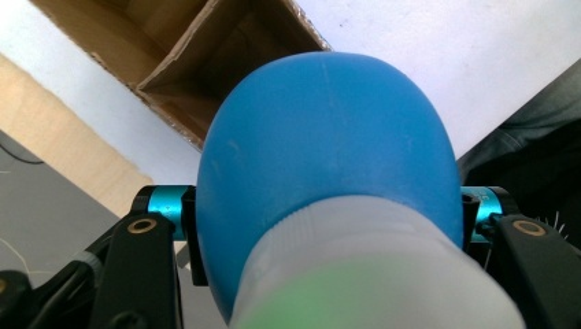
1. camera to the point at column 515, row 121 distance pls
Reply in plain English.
49.3 cm from the camera.
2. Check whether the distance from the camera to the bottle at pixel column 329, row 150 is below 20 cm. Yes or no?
Yes.
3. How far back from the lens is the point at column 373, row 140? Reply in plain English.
Its depth is about 8.2 cm.
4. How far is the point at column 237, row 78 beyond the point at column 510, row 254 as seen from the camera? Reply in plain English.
24.8 cm more distance.
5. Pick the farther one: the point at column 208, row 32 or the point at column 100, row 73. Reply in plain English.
My answer is the point at column 100, row 73.
